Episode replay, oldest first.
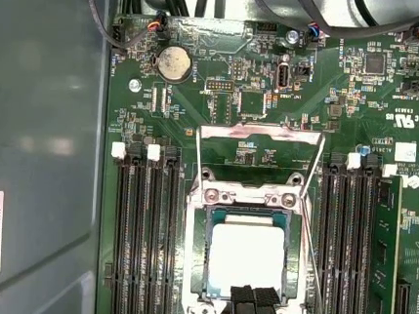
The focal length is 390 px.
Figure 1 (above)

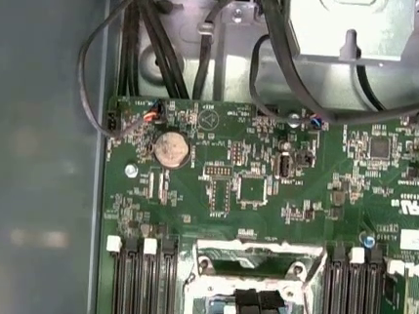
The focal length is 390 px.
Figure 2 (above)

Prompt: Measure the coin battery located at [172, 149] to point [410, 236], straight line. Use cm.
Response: Roughly 15.0 centimeters.

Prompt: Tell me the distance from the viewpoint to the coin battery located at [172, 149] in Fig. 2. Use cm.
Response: Estimated at 22.5 centimeters.

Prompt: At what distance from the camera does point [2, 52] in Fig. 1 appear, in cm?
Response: Estimated at 13.5 centimeters.

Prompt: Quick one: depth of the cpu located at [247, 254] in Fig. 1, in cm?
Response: Somewhere near 22.9 centimeters.

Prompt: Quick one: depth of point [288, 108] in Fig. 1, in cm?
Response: About 23.5 centimeters from the camera.

